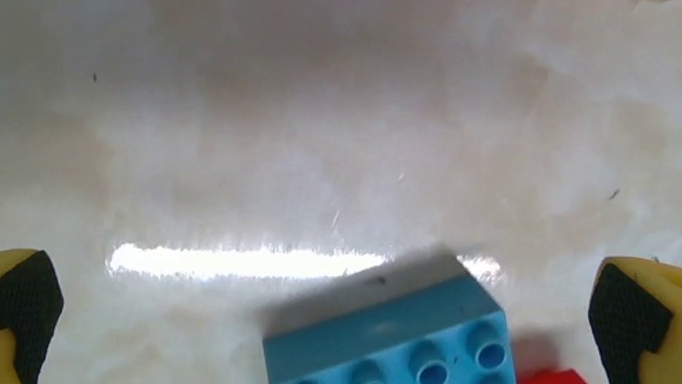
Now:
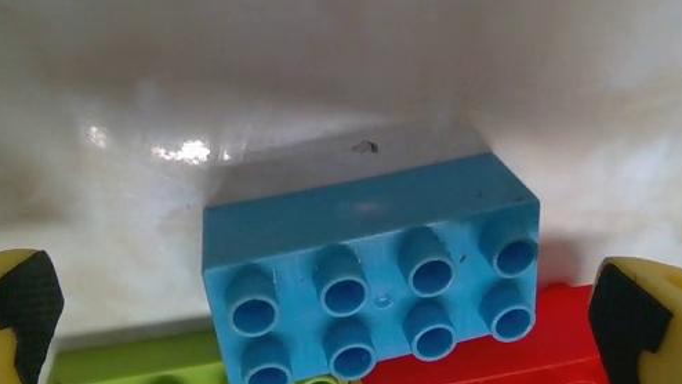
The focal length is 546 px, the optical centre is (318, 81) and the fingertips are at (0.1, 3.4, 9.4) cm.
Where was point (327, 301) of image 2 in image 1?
out of view
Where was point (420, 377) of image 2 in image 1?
out of view
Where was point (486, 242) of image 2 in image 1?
[470, 346]
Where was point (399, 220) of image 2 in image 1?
[406, 335]
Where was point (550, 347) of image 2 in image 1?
out of view
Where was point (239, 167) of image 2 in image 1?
[285, 306]
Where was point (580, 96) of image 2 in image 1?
[528, 224]
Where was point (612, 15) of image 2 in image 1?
[540, 165]
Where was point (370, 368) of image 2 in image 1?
out of view
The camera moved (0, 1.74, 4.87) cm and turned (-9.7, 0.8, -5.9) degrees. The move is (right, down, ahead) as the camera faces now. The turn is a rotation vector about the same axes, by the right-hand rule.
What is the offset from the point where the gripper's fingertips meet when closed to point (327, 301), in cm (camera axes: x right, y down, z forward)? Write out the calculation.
In image 1: out of view, so can't triangulate
Depth by eye ≈ 9.7 cm
Right of the camera = (x - centre x) * depth / focal length = (327 - 318) * 9.7 / 546 = 0.2 cm
Down from the camera = (y - centre y) * depth / focal length = (301 - 81) * 9.7 / 546 = 3.9 cm
From the fingertips = (right, down, depth) - fingertips = (0.2, 3.9, 9.7) - (0.1, 3.4, 9.4) = (0.1, 0.5, 0.3) cm
Would the fingertips close on that exact spot? yes
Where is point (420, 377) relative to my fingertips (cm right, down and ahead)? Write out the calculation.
In image 1: out of view, so can't triangulate
Depth by eye ≈ 11.0 cm
Right of the camera = (x - centre x) * depth / focal length = (420 - 318) * 11.0 / 546 = 2.1 cm
Down from the camera = (y - centre y) * depth / focal length = (377 - 81) * 11.0 / 546 = 6.0 cm
From the fingertips = (right, down, depth) - fingertips = (2.1, 6.0, 11.0) - (0.1, 3.4, 9.4) = (2.0, 2.6, 1.6) cm
Would the fingertips close on that exact spot? no
